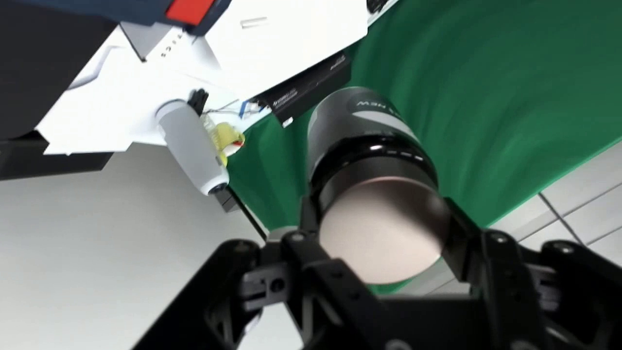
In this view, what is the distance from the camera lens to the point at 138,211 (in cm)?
165.1

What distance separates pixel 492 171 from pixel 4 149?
1470 millimetres

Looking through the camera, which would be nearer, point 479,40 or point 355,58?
point 479,40

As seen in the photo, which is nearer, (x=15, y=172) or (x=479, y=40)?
(x=479, y=40)

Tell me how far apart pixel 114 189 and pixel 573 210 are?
191.8 cm

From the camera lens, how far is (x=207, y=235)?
1889 mm

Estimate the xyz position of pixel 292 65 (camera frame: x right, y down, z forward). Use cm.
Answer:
(-4.2, -22.3, 71.5)

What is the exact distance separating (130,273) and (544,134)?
5.077ft

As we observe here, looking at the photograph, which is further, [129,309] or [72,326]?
[129,309]

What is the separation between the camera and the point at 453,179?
1047 millimetres

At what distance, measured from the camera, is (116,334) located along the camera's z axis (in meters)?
1.314

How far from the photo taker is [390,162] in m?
0.145

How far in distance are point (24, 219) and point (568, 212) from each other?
2025 millimetres

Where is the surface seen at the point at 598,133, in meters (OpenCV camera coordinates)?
(0.703, -0.105, 0.880)

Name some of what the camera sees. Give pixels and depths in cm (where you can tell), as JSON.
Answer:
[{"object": "bottle", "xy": [362, 123], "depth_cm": 17.3}, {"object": "briefcase", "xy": [112, 10]}]

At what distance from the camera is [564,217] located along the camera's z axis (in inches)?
54.93

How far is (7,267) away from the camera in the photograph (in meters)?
1.171

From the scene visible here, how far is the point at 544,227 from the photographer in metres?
1.431
